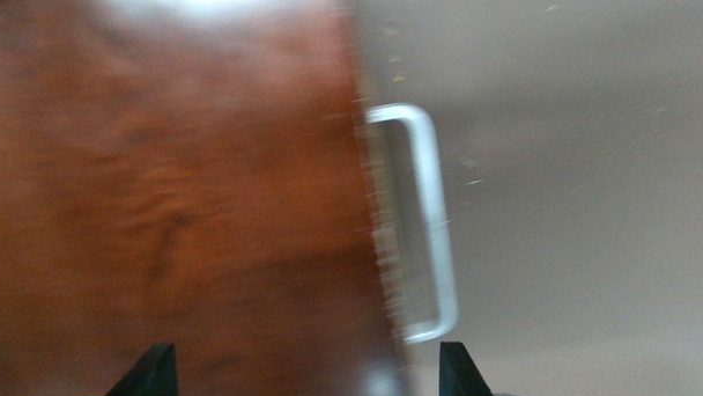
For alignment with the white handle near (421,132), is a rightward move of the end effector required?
yes
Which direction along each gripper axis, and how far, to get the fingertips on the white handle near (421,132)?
right: 9.0cm, then up: 9.3cm, then forward: 26.7cm
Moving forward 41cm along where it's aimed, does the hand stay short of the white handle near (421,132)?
no
